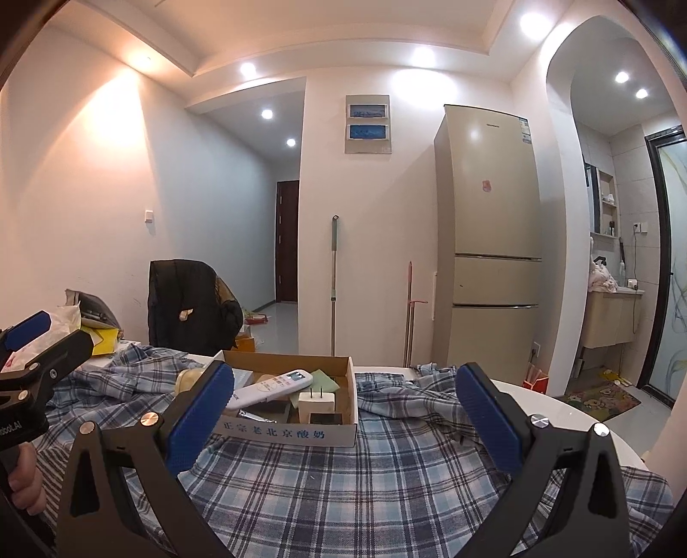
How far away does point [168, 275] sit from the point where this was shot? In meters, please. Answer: 1.35 meters
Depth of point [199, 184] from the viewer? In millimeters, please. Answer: 2327 millimeters
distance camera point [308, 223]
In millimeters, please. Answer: 1761 millimeters
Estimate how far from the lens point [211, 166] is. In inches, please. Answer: 97 inches
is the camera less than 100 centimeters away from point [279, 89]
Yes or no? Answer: No
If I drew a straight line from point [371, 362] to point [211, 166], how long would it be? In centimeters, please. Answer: 260 centimeters
